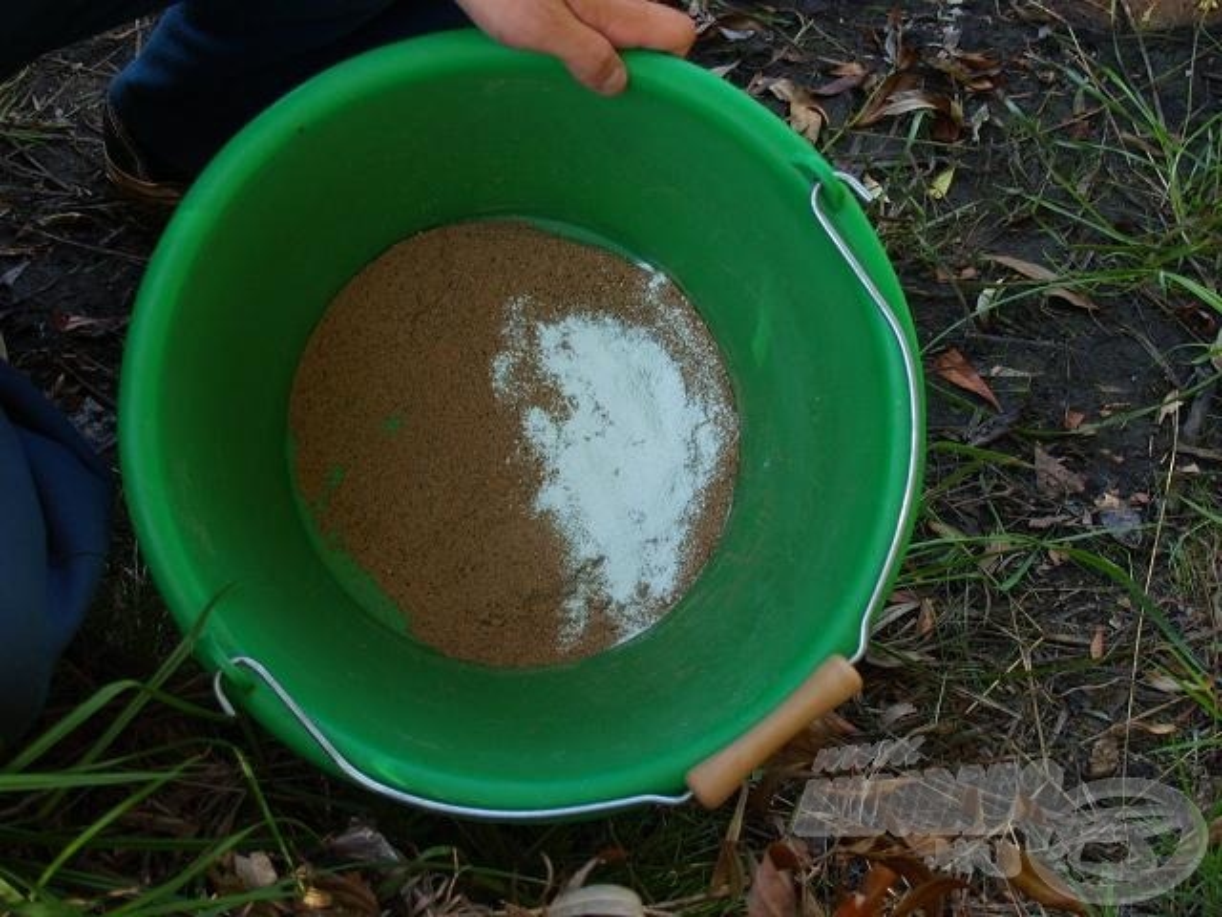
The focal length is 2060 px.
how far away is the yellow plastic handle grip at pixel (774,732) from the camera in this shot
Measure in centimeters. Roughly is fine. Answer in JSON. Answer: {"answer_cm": 79}
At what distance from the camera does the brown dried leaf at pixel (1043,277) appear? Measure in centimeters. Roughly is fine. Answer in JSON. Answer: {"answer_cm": 101}
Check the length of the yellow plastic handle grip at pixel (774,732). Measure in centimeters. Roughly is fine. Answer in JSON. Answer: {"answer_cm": 8}
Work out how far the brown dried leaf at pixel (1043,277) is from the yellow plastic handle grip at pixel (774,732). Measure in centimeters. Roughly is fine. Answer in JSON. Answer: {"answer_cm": 32}
